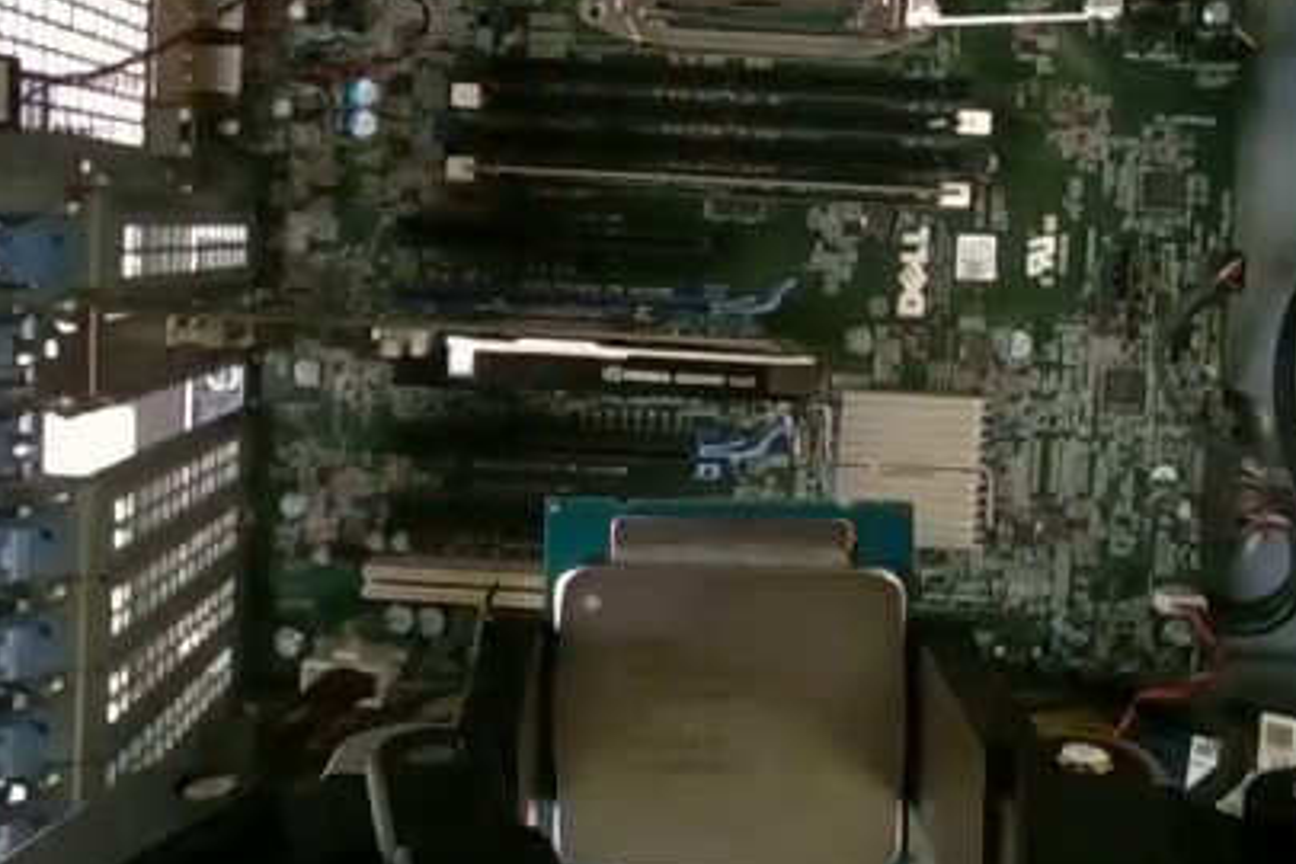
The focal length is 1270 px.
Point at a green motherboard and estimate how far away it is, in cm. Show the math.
Location: (772, 142)
Edge pixels: (246, 133), (1232, 144)
Size in the image = √((1232 - 246)² + (144 - 133)²) = 986 px
True size ≈ 29.0 cm
Depth = focal length × true size / size in the image = 1270 × 29.0 / 986 = 37.4 cm
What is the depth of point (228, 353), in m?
0.36
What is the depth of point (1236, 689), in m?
0.37
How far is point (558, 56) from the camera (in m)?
0.37
